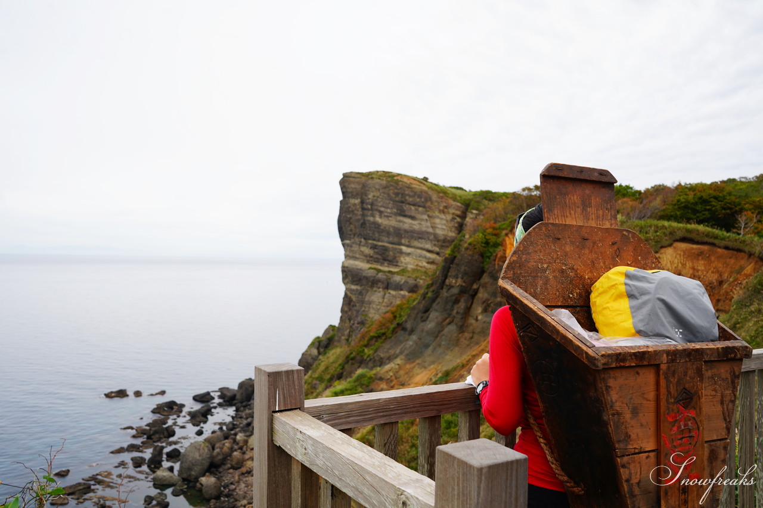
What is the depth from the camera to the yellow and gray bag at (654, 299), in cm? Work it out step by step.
Edge pixels: (590, 300), (715, 311)
Real span parallel to the image plane ≈ 38.5 cm
Span in the image = √((715 − 590)² + (311 − 300)²) = 125 px
Focal length ≈ 480 px
Depth = focal length × real span ÷ span in the image = 480 × 38.5 ÷ 125 = 147.8 cm
